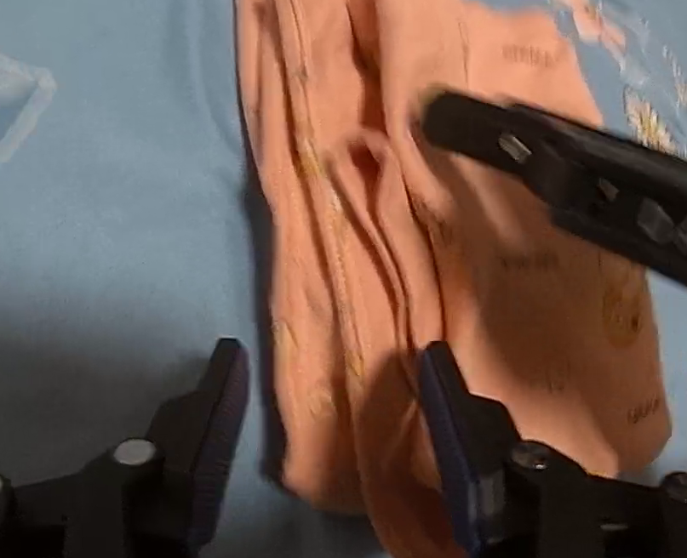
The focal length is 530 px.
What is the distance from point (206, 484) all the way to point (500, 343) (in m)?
0.104

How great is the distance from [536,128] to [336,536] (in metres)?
0.127

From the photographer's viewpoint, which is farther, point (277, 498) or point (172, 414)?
point (277, 498)

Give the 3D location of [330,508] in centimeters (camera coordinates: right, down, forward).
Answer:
(-0.4, 6.5, 13.9)

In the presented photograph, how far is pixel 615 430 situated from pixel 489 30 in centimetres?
19.1

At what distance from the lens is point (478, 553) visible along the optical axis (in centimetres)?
7.1

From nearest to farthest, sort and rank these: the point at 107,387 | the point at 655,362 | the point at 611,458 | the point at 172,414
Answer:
1. the point at 172,414
2. the point at 107,387
3. the point at 611,458
4. the point at 655,362

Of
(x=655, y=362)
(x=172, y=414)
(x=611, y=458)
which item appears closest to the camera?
(x=172, y=414)

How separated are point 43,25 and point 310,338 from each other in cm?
15.5

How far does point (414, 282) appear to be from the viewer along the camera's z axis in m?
0.145

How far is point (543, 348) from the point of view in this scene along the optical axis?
0.165 m

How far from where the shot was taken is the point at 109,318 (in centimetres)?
14.1

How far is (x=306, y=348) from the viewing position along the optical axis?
143 millimetres

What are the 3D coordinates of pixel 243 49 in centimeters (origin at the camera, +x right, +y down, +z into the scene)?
(-4.0, -9.0, 18.9)

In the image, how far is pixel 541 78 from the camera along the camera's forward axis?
0.747 ft

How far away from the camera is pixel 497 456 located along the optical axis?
3.33 inches

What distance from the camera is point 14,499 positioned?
0.221 ft

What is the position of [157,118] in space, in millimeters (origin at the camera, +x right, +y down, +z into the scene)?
(-66, -55, 169)

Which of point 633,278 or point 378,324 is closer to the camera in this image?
point 378,324

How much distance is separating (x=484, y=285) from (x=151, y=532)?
120 millimetres

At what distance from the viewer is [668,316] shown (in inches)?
10.08

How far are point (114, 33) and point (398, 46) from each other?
0.109 metres

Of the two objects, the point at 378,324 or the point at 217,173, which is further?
the point at 217,173
